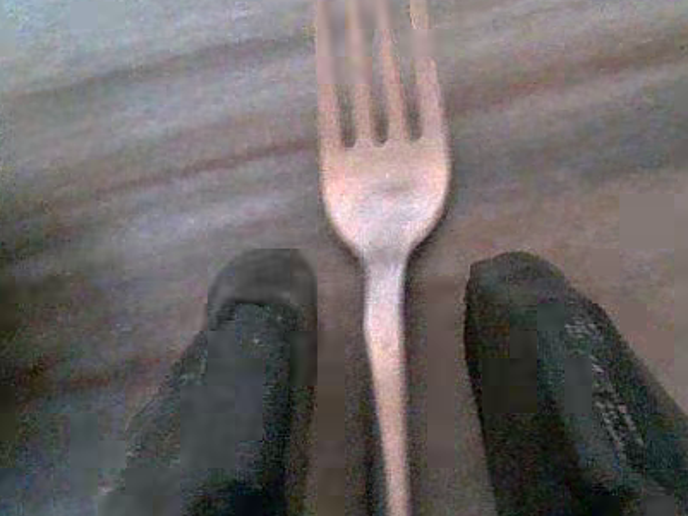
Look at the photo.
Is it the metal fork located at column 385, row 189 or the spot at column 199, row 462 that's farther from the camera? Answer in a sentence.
Seen from the camera, of the metal fork located at column 385, row 189 and the spot at column 199, row 462 the further one is the metal fork located at column 385, row 189.
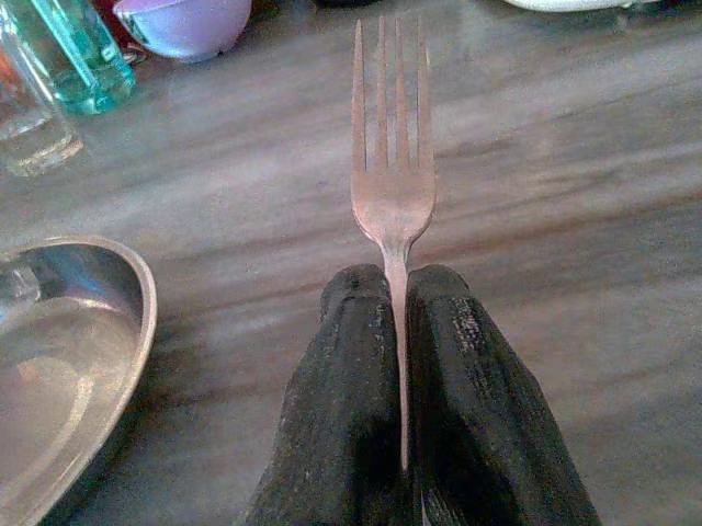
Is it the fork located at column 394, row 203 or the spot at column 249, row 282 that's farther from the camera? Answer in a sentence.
Seen from the camera, of the fork located at column 394, row 203 and the spot at column 249, row 282 the further one is the spot at column 249, row 282.
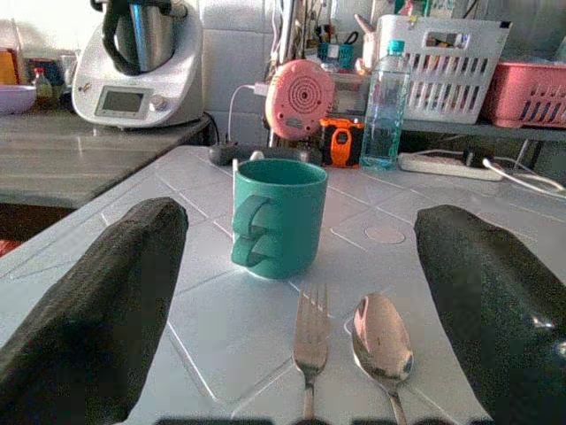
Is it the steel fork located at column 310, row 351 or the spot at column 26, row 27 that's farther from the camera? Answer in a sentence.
Seen from the camera, of the steel fork located at column 310, row 351 and the spot at column 26, row 27 the further one is the spot at column 26, row 27.
